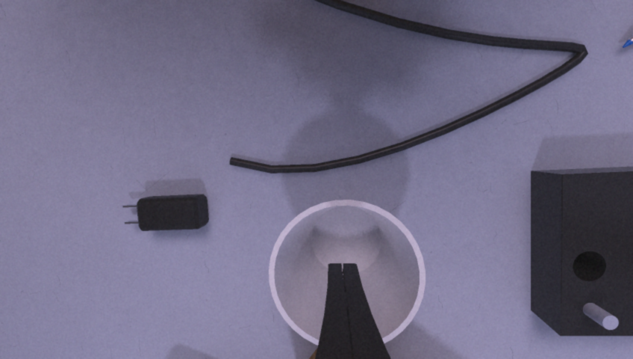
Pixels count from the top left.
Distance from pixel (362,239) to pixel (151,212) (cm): 15.7 centimeters
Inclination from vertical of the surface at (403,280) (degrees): 10°
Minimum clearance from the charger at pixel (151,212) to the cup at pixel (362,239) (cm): 7.5 centimeters
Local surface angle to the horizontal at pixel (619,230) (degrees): 0°
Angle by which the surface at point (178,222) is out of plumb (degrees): 88°
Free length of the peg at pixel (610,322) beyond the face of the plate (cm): 1.6 centimeters
